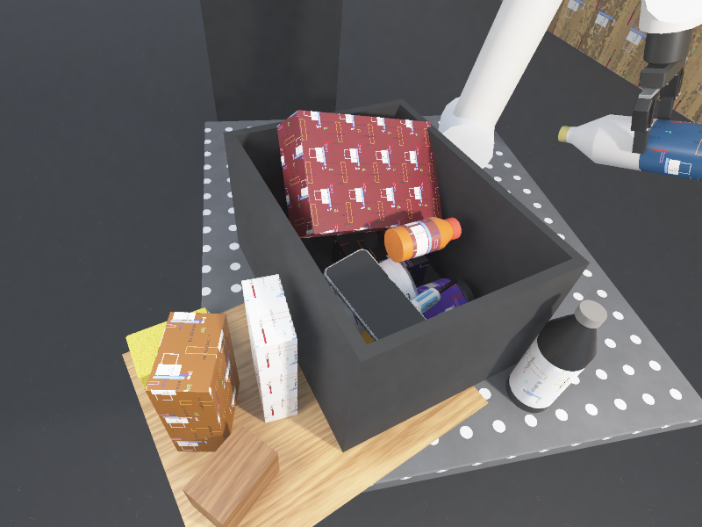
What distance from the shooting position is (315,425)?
57.8 cm

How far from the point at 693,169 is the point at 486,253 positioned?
1.256ft

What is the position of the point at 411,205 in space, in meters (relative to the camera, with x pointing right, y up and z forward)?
(0.089, 0.085, 0.653)

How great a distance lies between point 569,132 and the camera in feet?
2.814

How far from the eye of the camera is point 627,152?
769mm

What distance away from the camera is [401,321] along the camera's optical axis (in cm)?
54.7

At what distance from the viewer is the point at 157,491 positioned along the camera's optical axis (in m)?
1.074

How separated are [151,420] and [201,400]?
0.560 feet

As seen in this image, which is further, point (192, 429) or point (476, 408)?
point (476, 408)

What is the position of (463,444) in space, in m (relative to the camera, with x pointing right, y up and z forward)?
(0.146, -0.235, 0.578)

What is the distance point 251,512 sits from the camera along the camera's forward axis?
1.653 ft

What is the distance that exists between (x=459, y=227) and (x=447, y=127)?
269mm

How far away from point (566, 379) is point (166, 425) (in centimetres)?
47.0

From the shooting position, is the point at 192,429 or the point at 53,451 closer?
the point at 192,429

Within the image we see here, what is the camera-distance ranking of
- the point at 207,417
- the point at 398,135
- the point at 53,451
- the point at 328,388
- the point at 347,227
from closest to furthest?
1. the point at 207,417
2. the point at 328,388
3. the point at 347,227
4. the point at 398,135
5. the point at 53,451

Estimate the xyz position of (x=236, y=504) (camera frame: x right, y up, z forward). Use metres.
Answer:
(-0.117, -0.246, 0.455)

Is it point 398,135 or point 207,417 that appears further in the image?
point 398,135

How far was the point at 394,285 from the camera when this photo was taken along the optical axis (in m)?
0.572

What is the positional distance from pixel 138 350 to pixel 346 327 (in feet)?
1.065

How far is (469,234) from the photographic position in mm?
665

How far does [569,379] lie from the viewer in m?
0.546

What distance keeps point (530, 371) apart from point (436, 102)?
2.247 meters

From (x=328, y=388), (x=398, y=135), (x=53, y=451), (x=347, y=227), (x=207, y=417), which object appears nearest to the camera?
(x=207, y=417)
